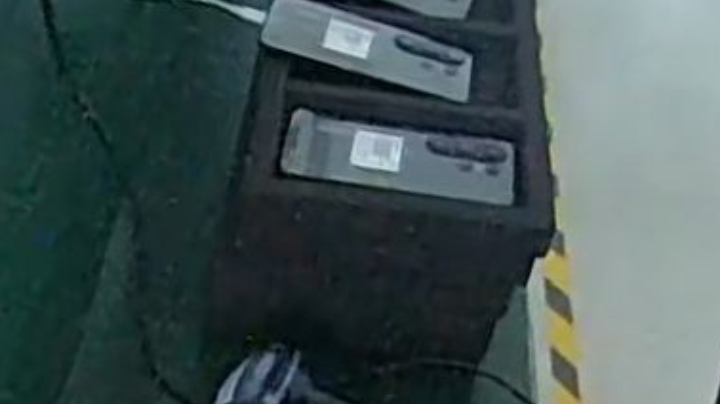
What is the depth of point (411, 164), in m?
0.875
